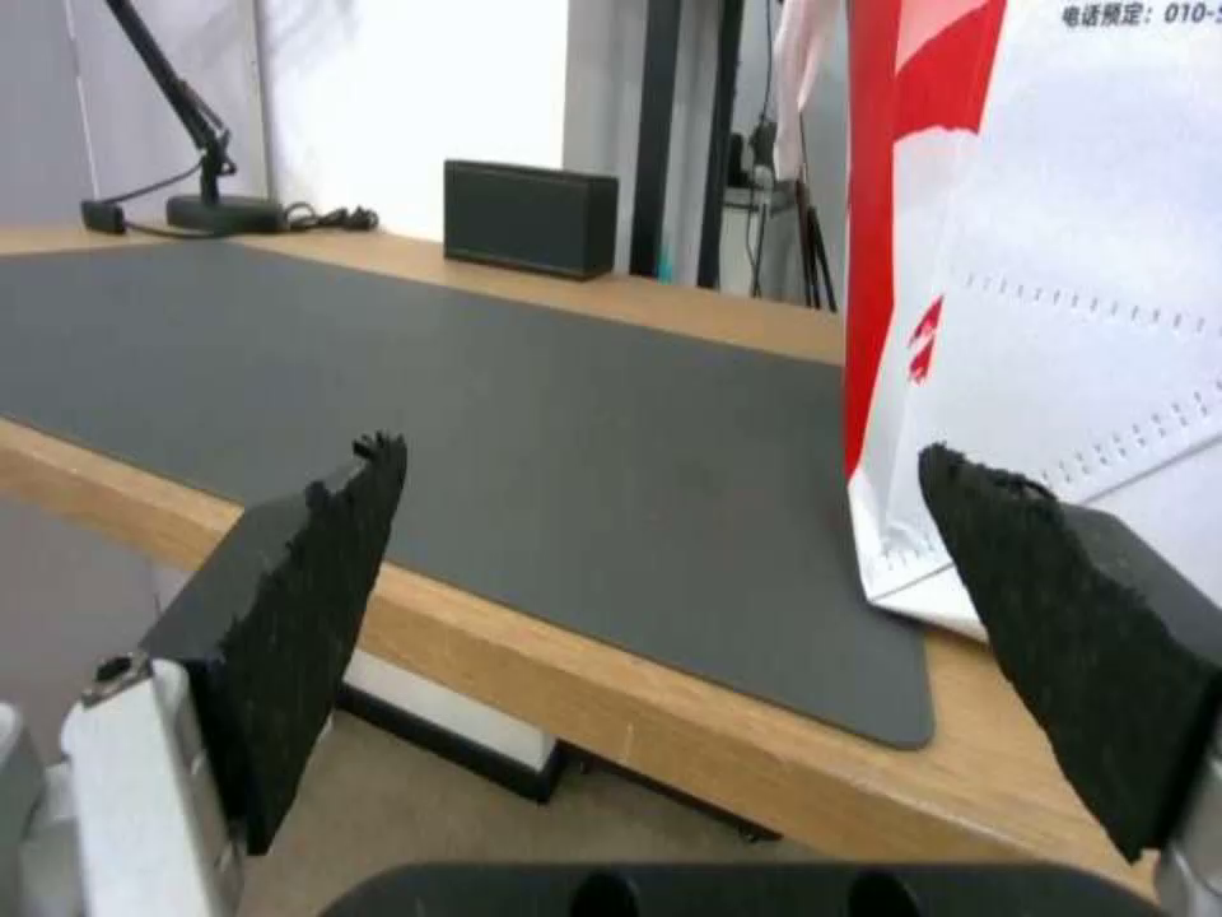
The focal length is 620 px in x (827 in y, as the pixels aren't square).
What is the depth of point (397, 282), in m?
0.67
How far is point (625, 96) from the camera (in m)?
1.02
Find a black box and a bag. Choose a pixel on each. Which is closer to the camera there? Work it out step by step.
Black box: at (519, 218), depth: about 78.2 cm
Bag: at (1038, 142), depth: about 19.9 cm
Depths: 19.9 < 78.2
Answer: bag
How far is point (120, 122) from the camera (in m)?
1.08
